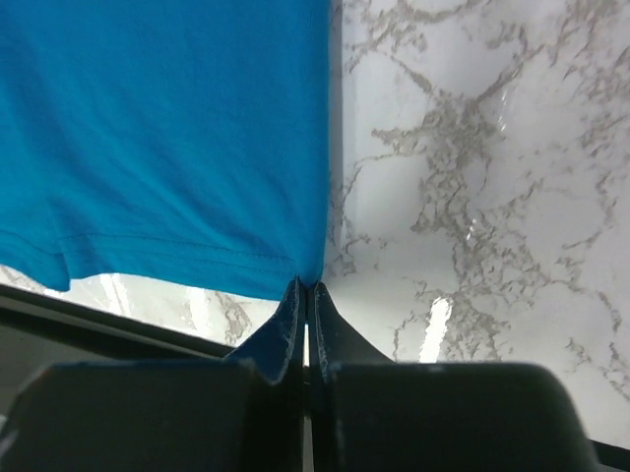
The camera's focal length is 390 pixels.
> Which of the surface at column 385, row 66 and the surface at column 407, row 256 is at the front, depth-wise?
surface at column 385, row 66
> Depth of the surface at column 347, row 449 from the viewer? [meters] Leave out the unit.
0.030
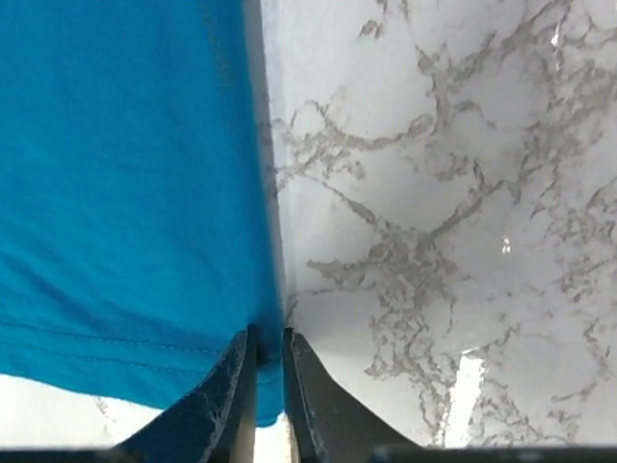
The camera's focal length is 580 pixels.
> Which of the surface at column 177, row 414 and the surface at column 189, row 309 is at the front, depth-wise?
surface at column 177, row 414
> Depth of the surface at column 74, row 316 from the viewer? [meters] Leave out the unit.
0.163
